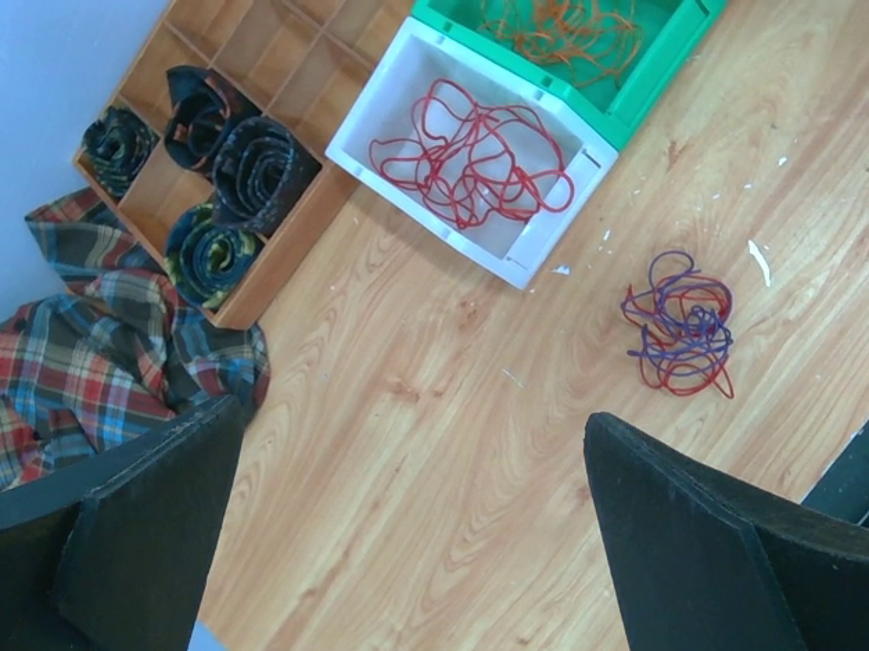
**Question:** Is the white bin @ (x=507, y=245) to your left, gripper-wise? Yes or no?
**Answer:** no

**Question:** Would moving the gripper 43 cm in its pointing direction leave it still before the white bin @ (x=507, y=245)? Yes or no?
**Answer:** no

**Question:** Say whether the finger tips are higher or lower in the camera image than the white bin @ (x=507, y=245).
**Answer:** lower

